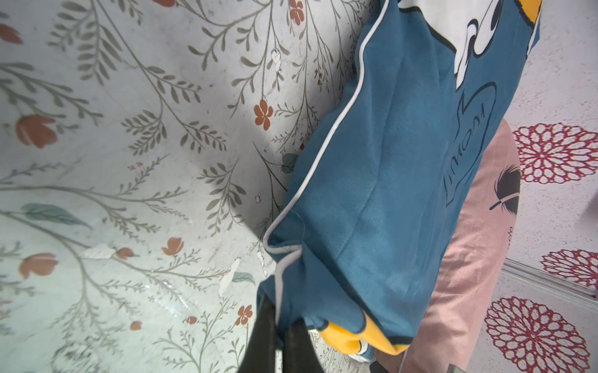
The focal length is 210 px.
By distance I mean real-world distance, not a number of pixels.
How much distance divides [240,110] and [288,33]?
0.215 feet

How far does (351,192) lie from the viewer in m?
0.141

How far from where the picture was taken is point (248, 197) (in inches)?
6.28

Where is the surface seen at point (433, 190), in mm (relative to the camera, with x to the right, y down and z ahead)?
(131, 5, 193)

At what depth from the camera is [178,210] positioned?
0.421 feet

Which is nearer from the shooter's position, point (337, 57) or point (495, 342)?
point (337, 57)

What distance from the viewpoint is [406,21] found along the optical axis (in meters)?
0.180

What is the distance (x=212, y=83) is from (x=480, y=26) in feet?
0.945

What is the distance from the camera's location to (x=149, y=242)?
12.2 centimetres

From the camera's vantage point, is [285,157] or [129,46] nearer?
[129,46]

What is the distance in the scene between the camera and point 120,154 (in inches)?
4.11

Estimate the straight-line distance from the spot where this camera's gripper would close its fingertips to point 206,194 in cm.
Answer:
8.3

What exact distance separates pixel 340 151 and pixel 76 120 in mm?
137

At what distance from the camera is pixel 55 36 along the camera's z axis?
83 mm

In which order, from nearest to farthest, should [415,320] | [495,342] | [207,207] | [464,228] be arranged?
[207,207]
[415,320]
[464,228]
[495,342]

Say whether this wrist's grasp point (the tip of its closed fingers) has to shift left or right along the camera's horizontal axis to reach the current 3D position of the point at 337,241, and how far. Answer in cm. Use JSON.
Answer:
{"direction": "right", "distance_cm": 3.0}

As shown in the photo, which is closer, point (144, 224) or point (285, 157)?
point (144, 224)

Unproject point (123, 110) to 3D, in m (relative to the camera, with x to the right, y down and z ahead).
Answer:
(-0.081, -0.034, 0.101)

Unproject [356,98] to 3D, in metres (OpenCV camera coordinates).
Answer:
(0.045, -0.057, 0.145)

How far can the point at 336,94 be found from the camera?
20.1cm

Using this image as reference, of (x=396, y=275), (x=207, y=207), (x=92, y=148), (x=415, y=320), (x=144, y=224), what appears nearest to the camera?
(x=92, y=148)

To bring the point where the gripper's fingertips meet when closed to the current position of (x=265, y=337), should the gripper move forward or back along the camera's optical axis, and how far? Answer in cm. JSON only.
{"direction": "back", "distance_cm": 2.2}

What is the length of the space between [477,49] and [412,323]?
0.277 meters

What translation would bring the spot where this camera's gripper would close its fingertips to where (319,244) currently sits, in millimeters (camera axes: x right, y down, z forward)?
(17, -15, 38)

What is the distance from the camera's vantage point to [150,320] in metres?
0.132

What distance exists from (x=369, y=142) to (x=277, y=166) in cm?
7.2

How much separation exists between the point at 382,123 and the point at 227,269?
15.8 cm
